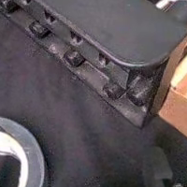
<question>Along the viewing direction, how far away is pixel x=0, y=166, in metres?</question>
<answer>0.193 metres from the camera.</answer>
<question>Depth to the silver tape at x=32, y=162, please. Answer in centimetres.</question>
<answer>Looks like 18.5 centimetres.</answer>
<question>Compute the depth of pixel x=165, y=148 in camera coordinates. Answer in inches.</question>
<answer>It's roughly 8.4 inches from the lens.</answer>
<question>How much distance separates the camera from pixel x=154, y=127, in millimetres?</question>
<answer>Estimated at 219 millimetres.</answer>
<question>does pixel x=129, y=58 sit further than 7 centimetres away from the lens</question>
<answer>yes</answer>
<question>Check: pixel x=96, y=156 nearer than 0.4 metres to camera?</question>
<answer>yes</answer>
